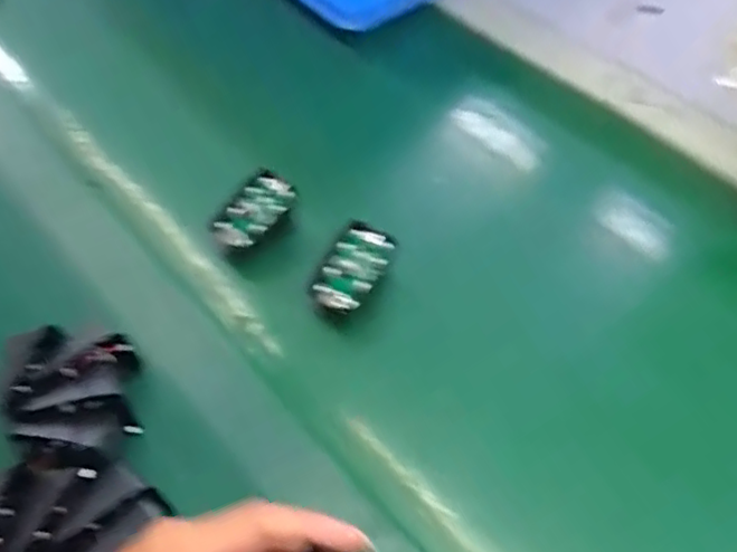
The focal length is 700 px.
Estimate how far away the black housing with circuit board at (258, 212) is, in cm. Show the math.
Edge pixels: (286, 180), (220, 249)
Physical size ~ 7.5 cm
Size in pixels = sqrt((286 - 220)**2 + (249 - 180)**2) = 95 px
Depth = focal length * physical size / size in pixels = 700 * 7.5 / 95 = 55.3 cm
